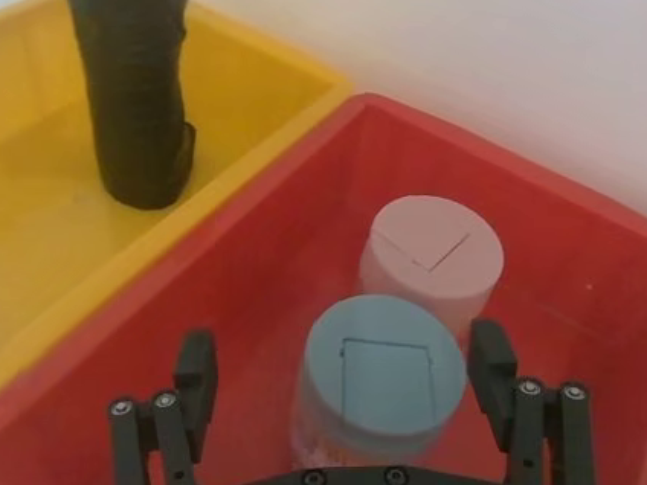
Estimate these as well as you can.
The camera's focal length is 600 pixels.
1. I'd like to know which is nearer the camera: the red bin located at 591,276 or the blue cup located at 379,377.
The blue cup.
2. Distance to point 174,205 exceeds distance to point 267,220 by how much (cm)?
Approx. 7 centimeters.
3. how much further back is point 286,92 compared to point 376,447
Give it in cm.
Approx. 14 centimeters.
